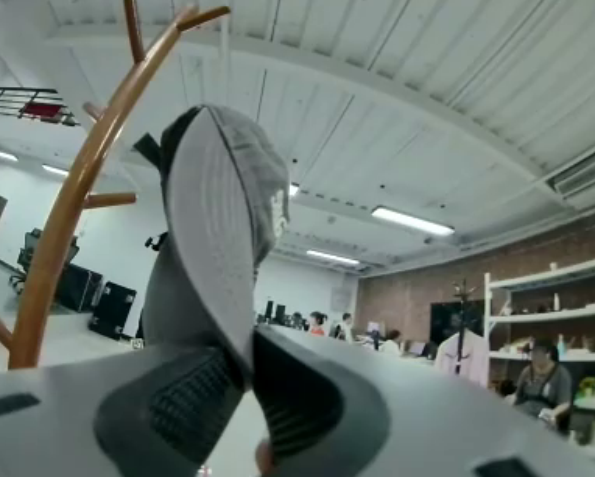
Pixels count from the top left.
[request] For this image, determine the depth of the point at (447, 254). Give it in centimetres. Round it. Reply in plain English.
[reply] Measured from the camera, the point at (447, 254) is 404 cm away.
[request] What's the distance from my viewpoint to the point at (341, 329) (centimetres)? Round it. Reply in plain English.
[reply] In camera coordinates, the point at (341, 329) has a depth of 379 cm.
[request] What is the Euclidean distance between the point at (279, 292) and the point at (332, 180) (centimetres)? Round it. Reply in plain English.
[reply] The distance separating the point at (279, 292) and the point at (332, 180) is roughly 258 cm.
